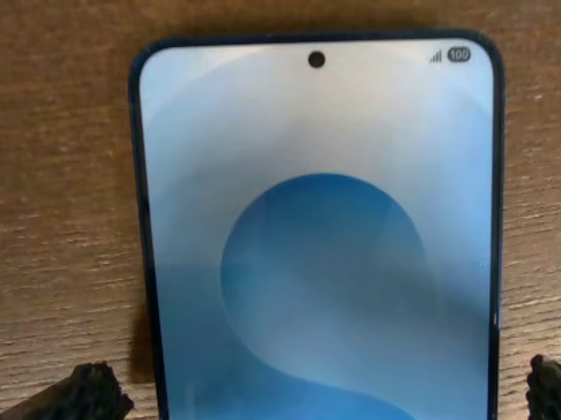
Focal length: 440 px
the phone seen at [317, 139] up/down from approach axis (gripper frame): 50 mm up
remaining stroke from the jaw tips to the phone: 19 mm
